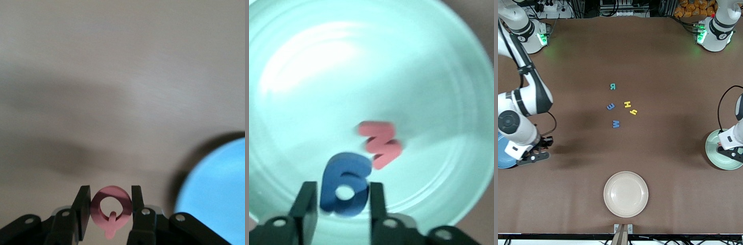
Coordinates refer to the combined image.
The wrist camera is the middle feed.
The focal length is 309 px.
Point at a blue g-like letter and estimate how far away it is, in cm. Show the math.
Pixel: (344, 184)
Edge pixels: (341, 216), (349, 152)
Span in the image = sqrt((349 - 341)^2 + (216 - 152)^2) = 64 px
Real span ≈ 3.2 cm
Depth = focal length * real span / span in the image = 309 * 3.2 / 64 = 15.5 cm
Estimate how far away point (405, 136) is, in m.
0.215
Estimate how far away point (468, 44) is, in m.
0.176
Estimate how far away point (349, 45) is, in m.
0.201
